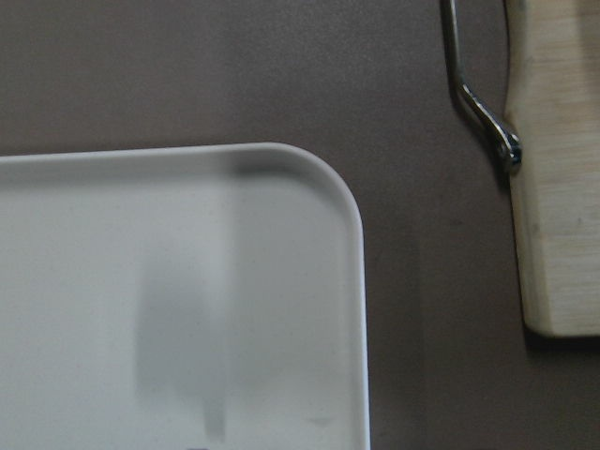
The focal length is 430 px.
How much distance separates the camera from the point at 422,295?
16.3 centimetres

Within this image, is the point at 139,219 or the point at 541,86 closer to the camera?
the point at 541,86

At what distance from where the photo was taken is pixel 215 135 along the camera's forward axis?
0.17 metres

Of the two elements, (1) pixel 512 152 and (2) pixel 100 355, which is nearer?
(1) pixel 512 152

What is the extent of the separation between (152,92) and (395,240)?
4.49 inches

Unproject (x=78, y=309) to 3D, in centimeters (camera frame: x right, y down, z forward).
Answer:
(-9.0, 3.5, 17.5)

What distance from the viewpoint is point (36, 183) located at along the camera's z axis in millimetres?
179

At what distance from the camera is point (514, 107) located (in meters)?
0.15

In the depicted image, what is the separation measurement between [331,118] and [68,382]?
0.15m

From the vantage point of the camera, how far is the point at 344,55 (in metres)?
0.17

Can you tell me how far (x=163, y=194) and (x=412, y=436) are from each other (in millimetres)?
133

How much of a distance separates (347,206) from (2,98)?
15.3 centimetres

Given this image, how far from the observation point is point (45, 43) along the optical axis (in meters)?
0.18

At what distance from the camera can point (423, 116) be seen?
0.17m

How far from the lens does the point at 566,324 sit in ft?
0.47

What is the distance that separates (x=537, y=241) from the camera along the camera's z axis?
0.15 metres

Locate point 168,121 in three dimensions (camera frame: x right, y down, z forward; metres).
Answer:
(-0.054, -0.041, 0.175)

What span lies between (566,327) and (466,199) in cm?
5.4

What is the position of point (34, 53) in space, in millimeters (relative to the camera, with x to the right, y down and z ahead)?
(-113, -72, 182)

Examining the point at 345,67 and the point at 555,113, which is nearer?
the point at 555,113

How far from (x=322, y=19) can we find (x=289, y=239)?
0.09 metres
